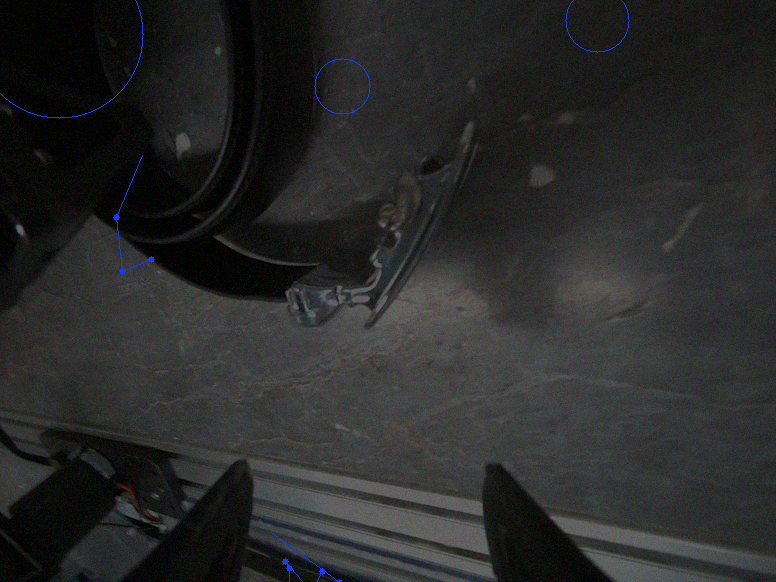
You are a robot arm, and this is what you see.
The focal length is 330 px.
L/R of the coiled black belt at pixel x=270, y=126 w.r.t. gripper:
left
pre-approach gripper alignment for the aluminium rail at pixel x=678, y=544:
right by 136 mm and down by 73 mm
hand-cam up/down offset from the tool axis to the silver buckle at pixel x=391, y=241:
up by 48 mm
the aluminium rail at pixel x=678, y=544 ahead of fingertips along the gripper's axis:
22 mm
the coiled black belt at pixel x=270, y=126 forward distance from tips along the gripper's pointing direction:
64 mm
